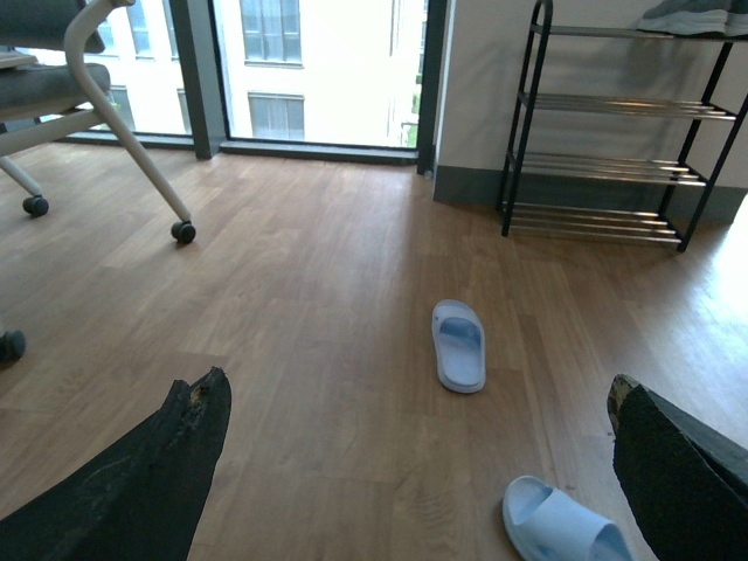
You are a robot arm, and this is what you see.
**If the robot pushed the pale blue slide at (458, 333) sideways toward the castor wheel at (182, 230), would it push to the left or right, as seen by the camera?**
left

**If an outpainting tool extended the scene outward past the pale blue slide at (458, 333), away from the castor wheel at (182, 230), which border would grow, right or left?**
right

